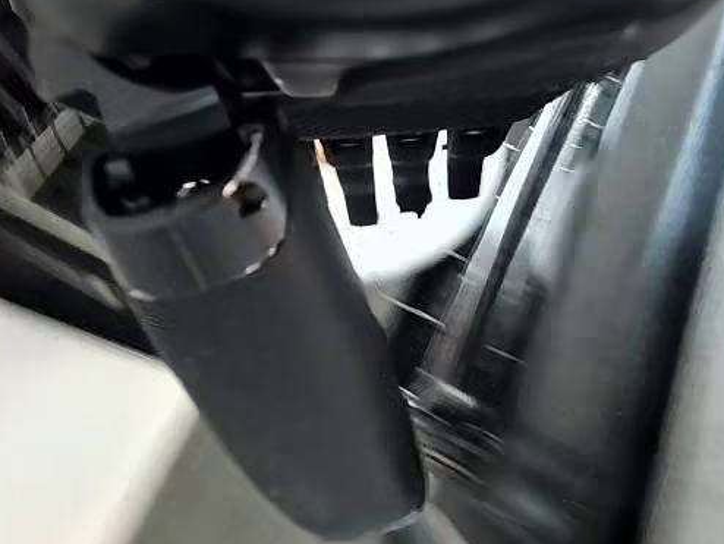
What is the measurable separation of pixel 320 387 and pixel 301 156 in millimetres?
37

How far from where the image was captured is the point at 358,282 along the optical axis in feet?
0.245

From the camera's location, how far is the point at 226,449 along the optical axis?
7.9 centimetres

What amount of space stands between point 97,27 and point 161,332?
4.0 centimetres

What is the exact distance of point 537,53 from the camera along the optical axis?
5.3cm

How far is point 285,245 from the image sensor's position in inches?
2.41

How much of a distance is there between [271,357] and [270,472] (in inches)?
0.99

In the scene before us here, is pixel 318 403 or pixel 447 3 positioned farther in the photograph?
pixel 318 403

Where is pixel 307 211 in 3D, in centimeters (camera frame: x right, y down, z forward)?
(-0.8, -0.9, 6.4)

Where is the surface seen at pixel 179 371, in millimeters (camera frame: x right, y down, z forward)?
(-29, 16, 71)

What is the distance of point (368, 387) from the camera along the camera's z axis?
77 millimetres

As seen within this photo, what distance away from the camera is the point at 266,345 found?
0.066 metres

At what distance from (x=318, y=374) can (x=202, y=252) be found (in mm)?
27

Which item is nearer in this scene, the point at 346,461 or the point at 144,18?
the point at 144,18

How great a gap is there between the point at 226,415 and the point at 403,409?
0.107 ft

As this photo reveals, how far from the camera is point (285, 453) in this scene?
3.02 inches

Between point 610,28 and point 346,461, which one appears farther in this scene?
point 346,461

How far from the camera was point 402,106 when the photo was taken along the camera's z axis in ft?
0.209

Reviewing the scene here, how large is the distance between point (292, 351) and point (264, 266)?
0.015 m

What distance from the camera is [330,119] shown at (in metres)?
0.067

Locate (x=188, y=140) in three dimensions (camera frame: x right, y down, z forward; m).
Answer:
(-0.022, -0.017, 0.056)
